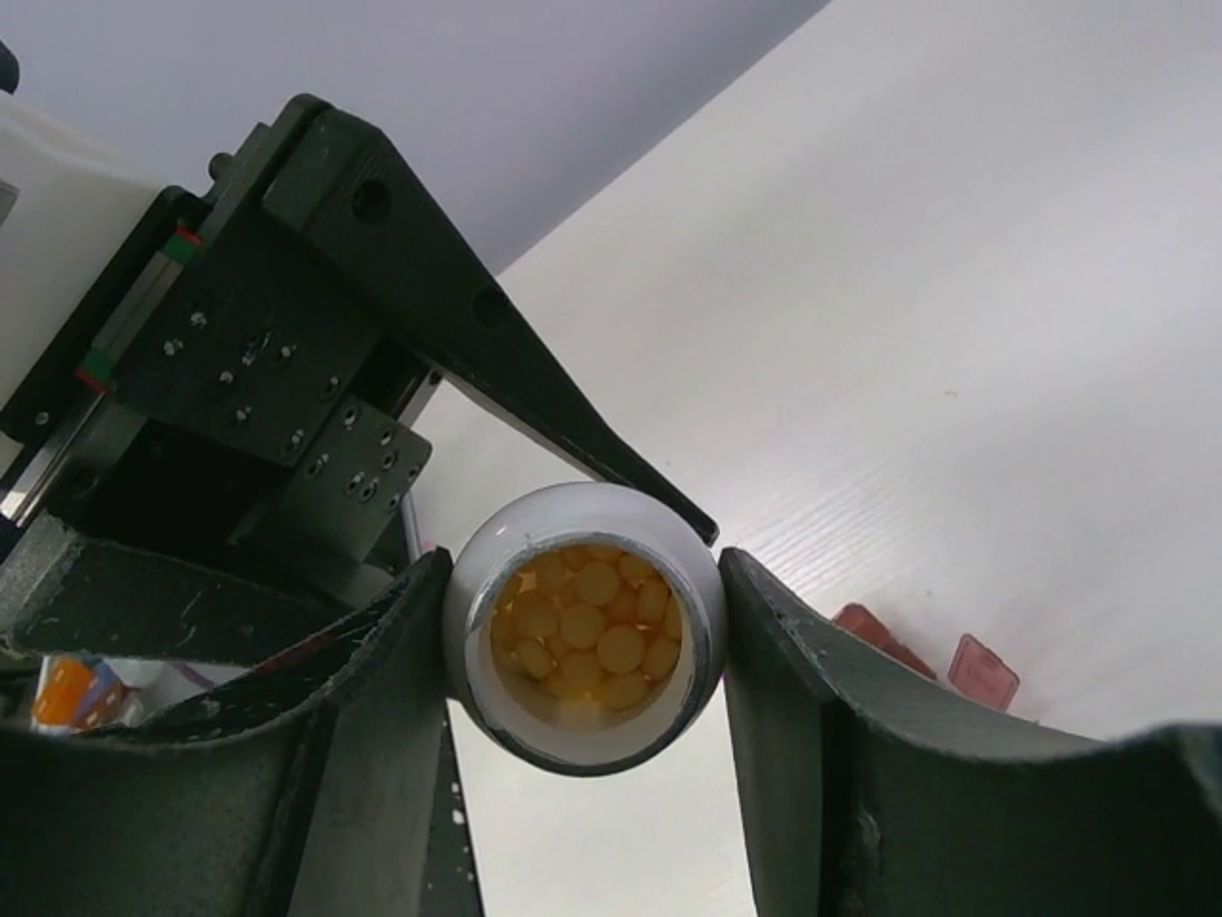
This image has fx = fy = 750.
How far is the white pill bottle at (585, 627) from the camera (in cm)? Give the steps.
Physical size ≈ 4.8 cm
Opposite edges: (585, 484), (585, 774)
Size in pixels = 774 - 484 = 290 px
Distance from the camera = focal length * physical size / size in pixels = 750 * 4.8 / 290 = 12.4 cm
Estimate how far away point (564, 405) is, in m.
0.160
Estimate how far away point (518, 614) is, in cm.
13.3
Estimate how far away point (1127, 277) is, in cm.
38.4
